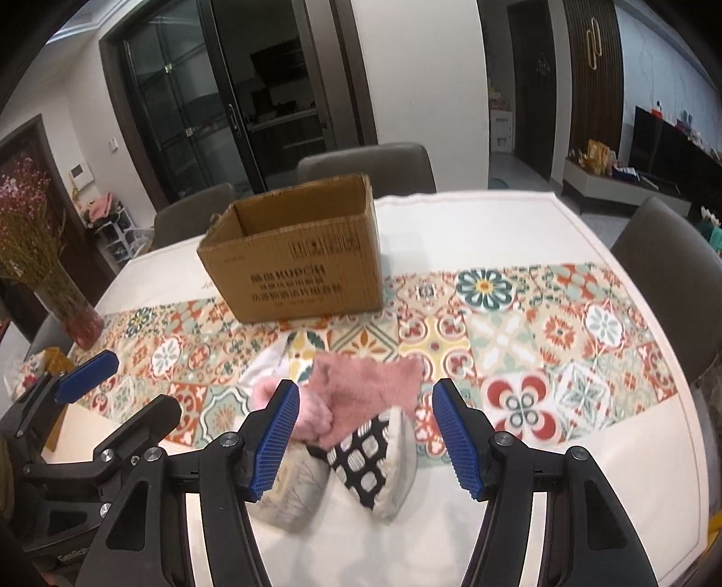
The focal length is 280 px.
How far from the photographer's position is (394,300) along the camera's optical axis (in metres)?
0.405

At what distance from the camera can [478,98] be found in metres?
0.990

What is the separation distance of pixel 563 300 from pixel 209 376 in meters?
0.552

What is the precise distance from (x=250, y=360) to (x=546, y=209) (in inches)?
27.00

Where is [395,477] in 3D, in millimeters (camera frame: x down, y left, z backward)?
(138, -25, -202)

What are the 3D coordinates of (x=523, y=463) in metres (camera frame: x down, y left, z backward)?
(0.045, -0.047, -0.063)

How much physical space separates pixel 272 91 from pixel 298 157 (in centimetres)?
107.7

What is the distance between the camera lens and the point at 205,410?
0.325m

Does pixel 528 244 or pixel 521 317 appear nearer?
pixel 521 317

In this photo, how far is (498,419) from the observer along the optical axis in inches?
10.29

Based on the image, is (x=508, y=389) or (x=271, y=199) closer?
(x=508, y=389)

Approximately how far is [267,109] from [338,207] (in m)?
3.634

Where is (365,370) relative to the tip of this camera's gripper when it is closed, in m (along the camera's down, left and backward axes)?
(0.033, 0.001, -0.196)

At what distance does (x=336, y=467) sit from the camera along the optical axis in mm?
239

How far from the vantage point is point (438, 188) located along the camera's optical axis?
1.409 m

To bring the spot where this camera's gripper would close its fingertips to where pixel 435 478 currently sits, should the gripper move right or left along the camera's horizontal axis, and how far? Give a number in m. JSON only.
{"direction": "right", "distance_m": 0.069}

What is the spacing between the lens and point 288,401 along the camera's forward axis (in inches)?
4.18

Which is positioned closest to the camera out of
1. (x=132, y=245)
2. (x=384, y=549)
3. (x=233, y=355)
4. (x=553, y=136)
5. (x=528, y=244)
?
(x=384, y=549)

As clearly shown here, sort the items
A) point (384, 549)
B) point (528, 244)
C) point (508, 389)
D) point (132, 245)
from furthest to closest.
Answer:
point (132, 245)
point (528, 244)
point (508, 389)
point (384, 549)

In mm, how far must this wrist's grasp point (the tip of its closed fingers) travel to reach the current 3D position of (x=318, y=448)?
160

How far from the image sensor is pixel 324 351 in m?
0.356

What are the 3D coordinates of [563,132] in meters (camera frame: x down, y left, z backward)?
(-1.612, -1.787, -1.626)

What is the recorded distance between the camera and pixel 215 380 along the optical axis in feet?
1.171

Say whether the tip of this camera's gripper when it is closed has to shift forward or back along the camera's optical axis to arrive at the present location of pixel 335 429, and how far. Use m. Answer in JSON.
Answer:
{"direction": "forward", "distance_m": 0.146}

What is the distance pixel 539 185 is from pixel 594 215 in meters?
0.659

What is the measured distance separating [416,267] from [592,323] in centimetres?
30.2

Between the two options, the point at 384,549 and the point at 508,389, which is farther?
the point at 508,389
